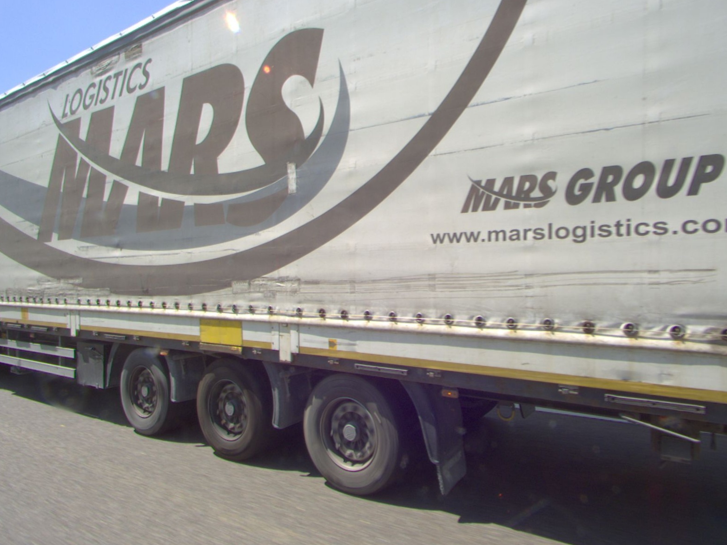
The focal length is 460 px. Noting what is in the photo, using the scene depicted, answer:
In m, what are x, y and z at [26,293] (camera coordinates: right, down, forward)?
(-4.34, 0.26, 6.07)

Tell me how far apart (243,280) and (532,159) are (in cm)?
240

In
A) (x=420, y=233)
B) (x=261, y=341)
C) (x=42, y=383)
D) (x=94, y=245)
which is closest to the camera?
(x=420, y=233)

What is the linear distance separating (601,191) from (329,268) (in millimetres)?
1810

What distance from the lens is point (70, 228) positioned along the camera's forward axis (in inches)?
214

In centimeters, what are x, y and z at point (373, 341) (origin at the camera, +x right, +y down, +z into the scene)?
(7, 45, 308)

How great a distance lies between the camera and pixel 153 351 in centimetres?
506

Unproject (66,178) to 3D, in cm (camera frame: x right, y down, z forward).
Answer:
(-344, -104, 547)

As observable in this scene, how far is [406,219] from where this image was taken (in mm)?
2952

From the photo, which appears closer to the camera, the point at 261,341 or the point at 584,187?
the point at 584,187

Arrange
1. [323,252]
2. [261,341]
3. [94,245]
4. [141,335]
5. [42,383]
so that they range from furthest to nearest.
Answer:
[42,383], [94,245], [141,335], [261,341], [323,252]

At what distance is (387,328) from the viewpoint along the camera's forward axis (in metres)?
2.99

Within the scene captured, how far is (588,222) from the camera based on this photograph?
236 cm

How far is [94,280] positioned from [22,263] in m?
1.87

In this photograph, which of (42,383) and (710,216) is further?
(42,383)

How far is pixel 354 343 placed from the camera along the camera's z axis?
10.4ft

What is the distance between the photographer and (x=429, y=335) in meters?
2.82

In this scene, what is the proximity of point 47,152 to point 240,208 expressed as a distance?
359 centimetres

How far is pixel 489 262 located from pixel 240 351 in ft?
7.23

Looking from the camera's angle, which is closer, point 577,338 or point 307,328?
point 577,338

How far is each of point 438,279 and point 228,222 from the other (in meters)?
1.98

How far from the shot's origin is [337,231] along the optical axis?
128 inches

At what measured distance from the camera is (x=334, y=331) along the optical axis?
323 cm
